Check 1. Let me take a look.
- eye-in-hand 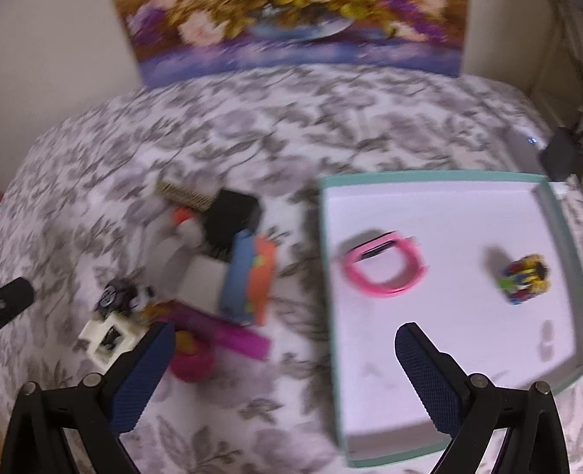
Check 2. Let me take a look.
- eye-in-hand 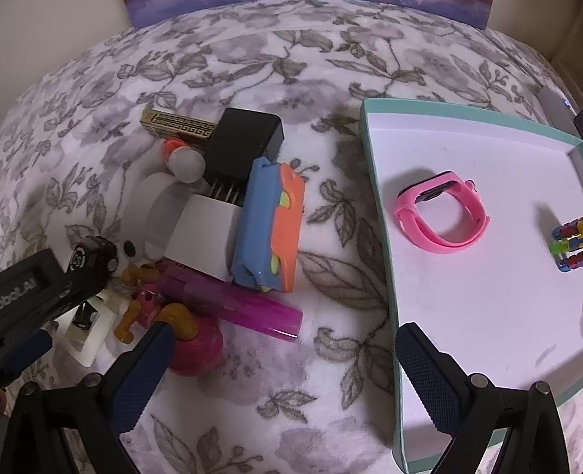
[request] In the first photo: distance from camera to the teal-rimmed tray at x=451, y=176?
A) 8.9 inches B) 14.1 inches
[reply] A
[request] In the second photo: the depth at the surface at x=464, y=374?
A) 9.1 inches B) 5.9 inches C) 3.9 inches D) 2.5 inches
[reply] D
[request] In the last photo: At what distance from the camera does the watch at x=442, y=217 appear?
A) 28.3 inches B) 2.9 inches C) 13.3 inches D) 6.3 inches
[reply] D
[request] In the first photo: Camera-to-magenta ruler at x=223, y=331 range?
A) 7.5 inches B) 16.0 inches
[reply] A
